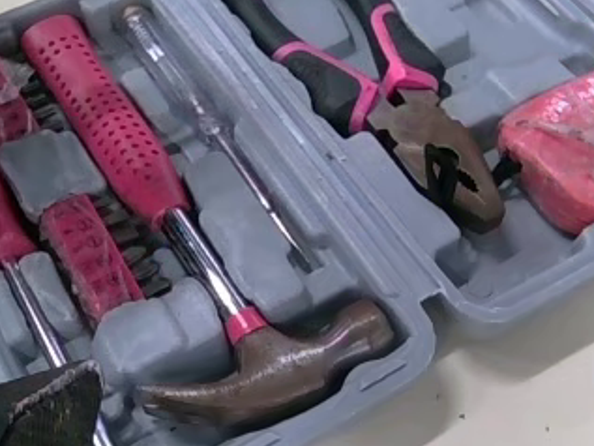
- Estimate the distance from the camera to the hammer @ (282, 377).
- 0.21 m
- What depth would a depth sensor at the camera report for the tool case?
- 0.28 m
- Say the depth of the pink perforated handle @ (111, 126).
- 0.25 m
